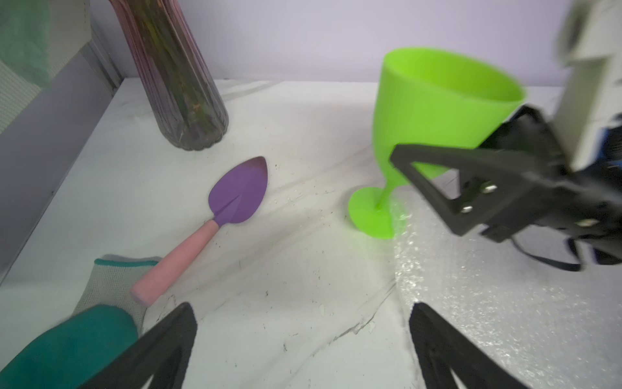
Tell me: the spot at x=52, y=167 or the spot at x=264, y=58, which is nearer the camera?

spot at x=52, y=167

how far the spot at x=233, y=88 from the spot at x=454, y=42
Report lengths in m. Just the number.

0.465

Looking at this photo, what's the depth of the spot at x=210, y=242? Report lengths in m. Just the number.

0.272

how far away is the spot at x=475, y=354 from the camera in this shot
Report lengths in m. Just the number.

0.066

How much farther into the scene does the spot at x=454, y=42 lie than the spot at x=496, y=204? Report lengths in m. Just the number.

0.304

